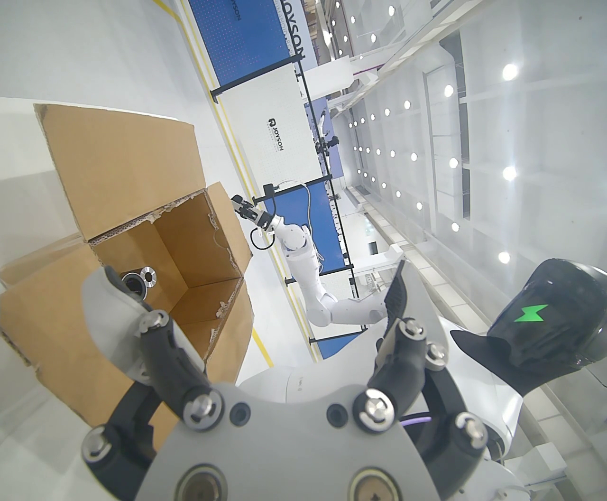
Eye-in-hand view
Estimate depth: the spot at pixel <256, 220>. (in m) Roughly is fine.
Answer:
~0.8 m.
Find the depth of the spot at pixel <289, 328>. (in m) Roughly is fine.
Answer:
~3.4 m.
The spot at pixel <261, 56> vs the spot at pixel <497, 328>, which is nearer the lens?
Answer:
The spot at pixel <497, 328>.
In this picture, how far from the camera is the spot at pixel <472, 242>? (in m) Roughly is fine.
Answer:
~5.4 m.
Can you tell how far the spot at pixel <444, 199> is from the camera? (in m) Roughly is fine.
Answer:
~5.8 m.
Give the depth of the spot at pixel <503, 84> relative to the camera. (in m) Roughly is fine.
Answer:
~3.7 m.
